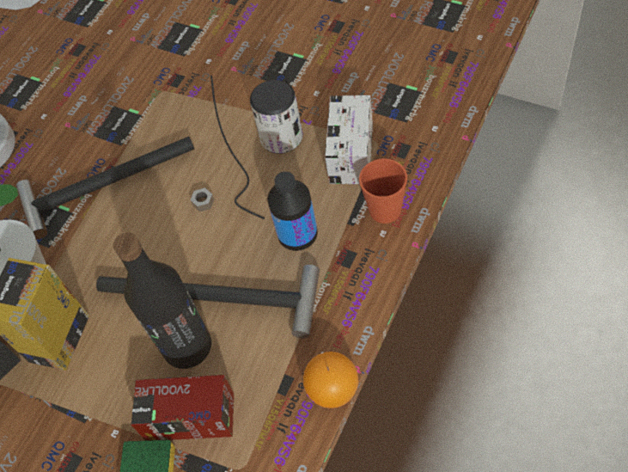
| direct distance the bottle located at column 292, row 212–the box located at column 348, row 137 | 0.18 meters |
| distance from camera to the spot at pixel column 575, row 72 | 2.62 meters |
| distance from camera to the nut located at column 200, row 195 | 1.36 meters |
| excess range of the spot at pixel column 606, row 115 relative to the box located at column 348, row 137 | 1.22 meters |
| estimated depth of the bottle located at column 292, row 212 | 1.20 meters |
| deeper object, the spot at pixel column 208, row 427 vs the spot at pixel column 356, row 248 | The spot at pixel column 356, row 248 |
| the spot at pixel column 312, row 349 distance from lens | 1.20 meters |
